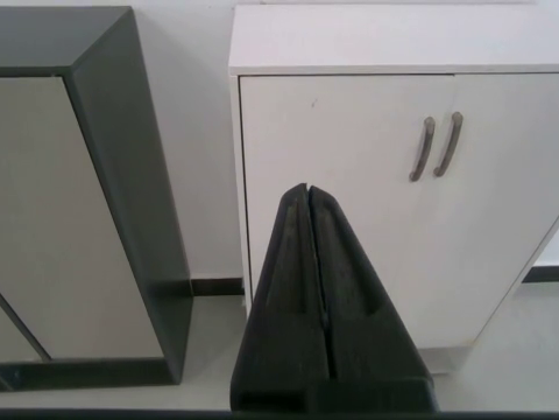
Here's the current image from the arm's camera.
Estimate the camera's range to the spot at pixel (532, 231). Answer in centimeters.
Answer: 60.0 cm.
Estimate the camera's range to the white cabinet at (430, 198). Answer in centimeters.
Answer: 54.3 cm.
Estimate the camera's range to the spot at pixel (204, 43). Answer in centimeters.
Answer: 65.3 cm.
